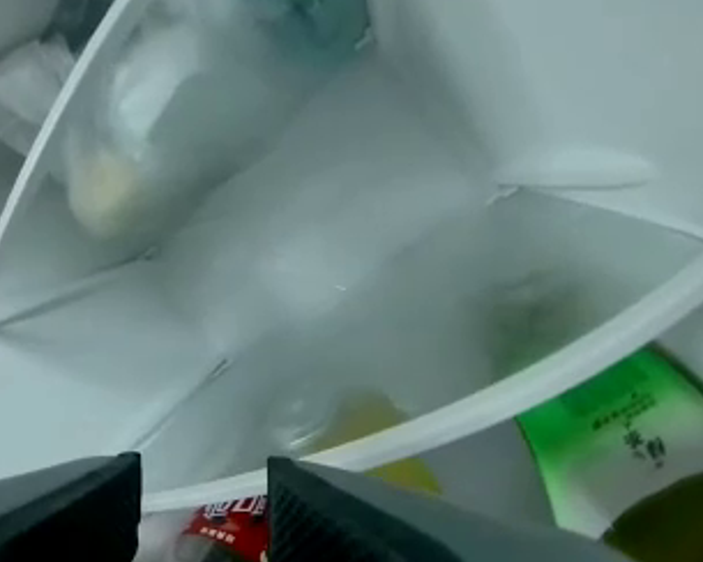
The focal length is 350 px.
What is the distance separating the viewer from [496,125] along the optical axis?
0.263 m

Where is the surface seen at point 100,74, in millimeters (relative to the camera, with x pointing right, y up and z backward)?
(-103, 97, -114)

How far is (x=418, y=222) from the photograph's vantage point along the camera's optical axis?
389mm

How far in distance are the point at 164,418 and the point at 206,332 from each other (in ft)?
0.512

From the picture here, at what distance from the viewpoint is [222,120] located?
0.868 feet

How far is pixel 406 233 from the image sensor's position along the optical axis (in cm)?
39.4

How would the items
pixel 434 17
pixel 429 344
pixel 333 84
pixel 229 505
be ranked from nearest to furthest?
pixel 434 17 → pixel 229 505 → pixel 333 84 → pixel 429 344

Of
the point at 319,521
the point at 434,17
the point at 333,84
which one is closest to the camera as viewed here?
the point at 319,521

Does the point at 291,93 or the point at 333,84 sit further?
the point at 333,84

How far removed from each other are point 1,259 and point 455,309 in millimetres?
422

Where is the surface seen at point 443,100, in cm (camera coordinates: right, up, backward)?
(9.4, 16.4, -32.6)

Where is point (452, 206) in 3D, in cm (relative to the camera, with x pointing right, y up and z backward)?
(10.6, 7.5, -38.0)

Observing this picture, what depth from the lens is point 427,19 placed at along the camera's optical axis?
21.0 cm

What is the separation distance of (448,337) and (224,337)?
0.282m

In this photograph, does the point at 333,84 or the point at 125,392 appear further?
the point at 333,84

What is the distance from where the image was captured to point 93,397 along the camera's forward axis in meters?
0.262

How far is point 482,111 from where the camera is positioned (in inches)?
10.48

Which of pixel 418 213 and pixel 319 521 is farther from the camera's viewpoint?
pixel 418 213

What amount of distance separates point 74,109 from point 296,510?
18.6cm

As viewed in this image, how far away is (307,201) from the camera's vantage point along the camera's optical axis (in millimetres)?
400

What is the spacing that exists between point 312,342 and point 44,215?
0.374 metres

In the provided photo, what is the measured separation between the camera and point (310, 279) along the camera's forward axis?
422 mm

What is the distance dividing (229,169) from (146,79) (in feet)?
0.704
